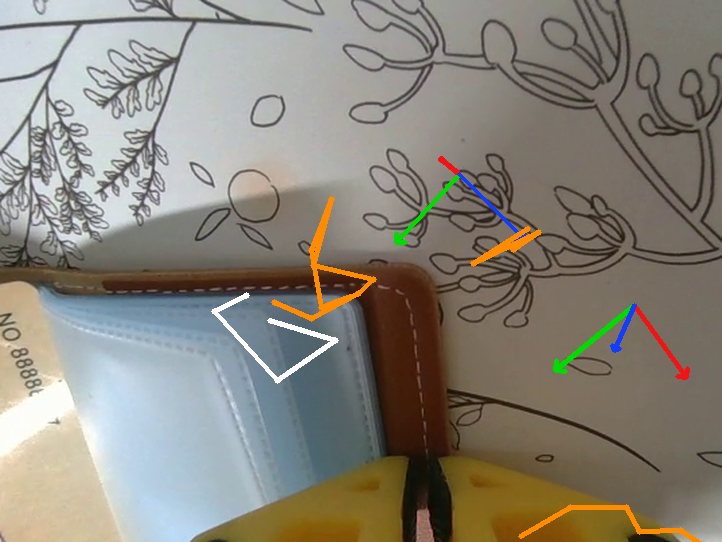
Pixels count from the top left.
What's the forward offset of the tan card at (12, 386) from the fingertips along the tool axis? The forward offset of the tan card at (12, 386) from the gripper's fingertips along the gripper's axis is 0.5 in.
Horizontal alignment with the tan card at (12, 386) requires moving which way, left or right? The lateral correction needed for the tan card at (12, 386) is to the left.
